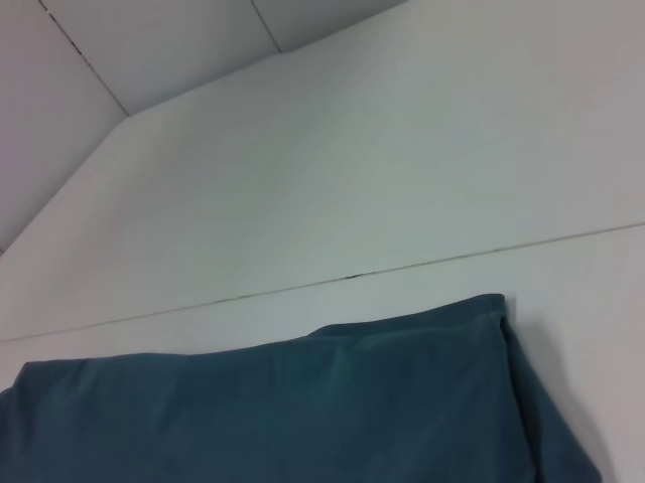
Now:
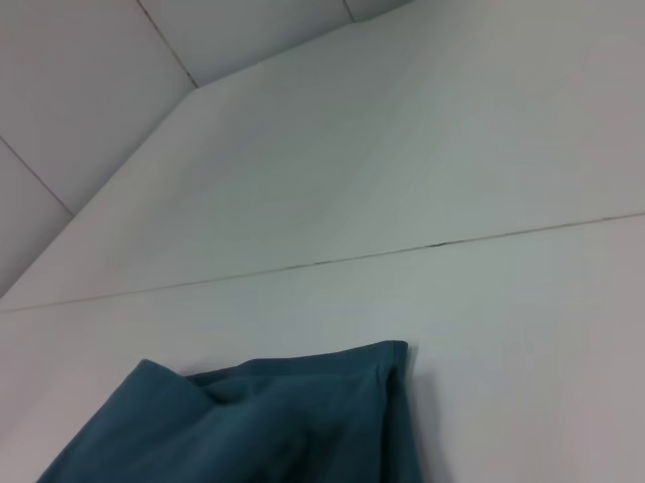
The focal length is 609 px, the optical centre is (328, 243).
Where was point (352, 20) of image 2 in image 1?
[278, 50]
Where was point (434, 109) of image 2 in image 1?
[351, 141]
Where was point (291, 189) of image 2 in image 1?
[218, 222]
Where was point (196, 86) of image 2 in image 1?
[127, 114]
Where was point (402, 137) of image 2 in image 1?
[322, 169]
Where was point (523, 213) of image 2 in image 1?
[425, 245]
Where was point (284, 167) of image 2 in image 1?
[212, 199]
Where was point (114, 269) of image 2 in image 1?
[43, 307]
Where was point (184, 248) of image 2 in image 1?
[113, 284]
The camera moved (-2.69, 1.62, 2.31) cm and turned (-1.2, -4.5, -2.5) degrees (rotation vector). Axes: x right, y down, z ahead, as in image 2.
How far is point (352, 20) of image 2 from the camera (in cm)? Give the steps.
In image 1: (278, 50)
Lens distortion: small
With the camera's turn undone = (278, 50) rotated by (1.2, 4.5, 2.5) degrees = (335, 35)
Parallax in x = 335 - 352 = -17 px
Pixels from centre = 335 - 328 = 7 px
Depth = (focal length × move right - pixels from centre × move ahead) / parallax = (609 × (-2.69) - 7 × 2.31) / (-17) = (-1638.21 - 16.17) / (-17) = -1654.38 / (-17) = 97.3 cm
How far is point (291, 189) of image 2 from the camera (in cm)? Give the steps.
In image 1: (218, 222)
Lens distortion: small
With the camera's turn undone = (218, 222) rotated by (1.2, 4.5, 2.5) degrees = (268, 206)
Parallax in x = 268 - 291 = -23 px
Pixels from centre = 268 - 328 = -60 px
Depth = (focal length × move right - pixels from centre × move ahead) / parallax = (609 × (-2.69) - (-60) × 2.31) / (-23) = (-1638.21 - (-138.6)) / (-23) = -1499.61 / (-23) = 65.2 cm
